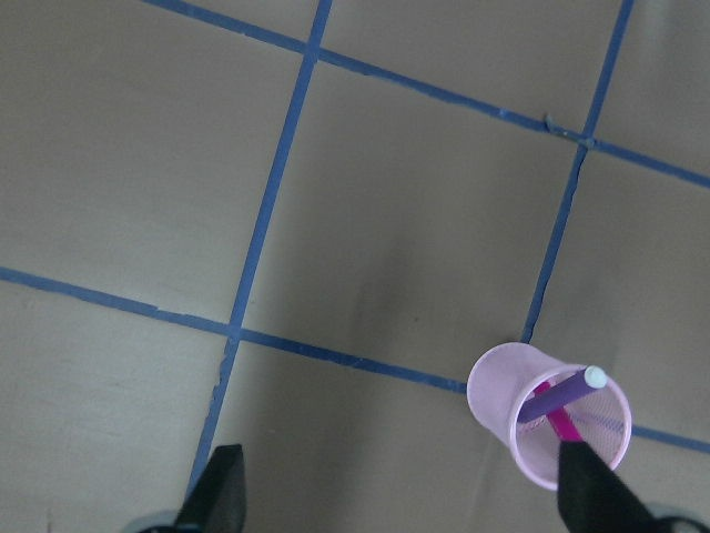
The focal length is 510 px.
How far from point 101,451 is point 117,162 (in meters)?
0.23

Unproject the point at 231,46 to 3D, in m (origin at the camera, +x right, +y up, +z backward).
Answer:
(-0.101, 0.177, -0.409)

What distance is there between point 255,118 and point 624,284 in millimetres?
350

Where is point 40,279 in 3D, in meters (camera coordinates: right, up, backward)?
(-0.248, -0.008, -0.401)

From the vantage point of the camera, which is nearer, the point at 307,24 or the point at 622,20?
the point at 307,24

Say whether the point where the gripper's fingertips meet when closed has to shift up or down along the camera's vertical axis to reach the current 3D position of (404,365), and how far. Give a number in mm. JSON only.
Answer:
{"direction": "down", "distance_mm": 26}

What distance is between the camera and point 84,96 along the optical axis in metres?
0.40

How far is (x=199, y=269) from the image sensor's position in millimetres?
415

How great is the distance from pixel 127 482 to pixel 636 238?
48.1 cm

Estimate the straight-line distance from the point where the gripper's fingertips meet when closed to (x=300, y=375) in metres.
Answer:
0.28

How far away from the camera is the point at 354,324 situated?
0.43 meters

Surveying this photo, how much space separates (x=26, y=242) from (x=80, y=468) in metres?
0.18

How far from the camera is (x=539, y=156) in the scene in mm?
443

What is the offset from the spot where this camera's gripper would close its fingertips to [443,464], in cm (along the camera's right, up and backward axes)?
(6.2, -11.3, -28.7)

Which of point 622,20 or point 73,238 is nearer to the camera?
point 73,238

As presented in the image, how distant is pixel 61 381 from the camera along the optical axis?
0.41 meters

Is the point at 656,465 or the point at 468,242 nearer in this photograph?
the point at 468,242

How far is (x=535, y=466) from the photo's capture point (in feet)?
1.23

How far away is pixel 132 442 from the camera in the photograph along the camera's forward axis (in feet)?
1.36

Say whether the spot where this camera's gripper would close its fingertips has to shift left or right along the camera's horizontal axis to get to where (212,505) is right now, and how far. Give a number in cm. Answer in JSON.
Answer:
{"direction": "left", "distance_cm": 4.5}

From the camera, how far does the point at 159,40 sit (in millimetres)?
402

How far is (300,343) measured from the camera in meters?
0.43

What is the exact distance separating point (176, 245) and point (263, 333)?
0.10 metres

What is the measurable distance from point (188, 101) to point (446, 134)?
0.21 meters

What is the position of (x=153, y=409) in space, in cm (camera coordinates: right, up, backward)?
(-16.5, -11.4, -41.7)
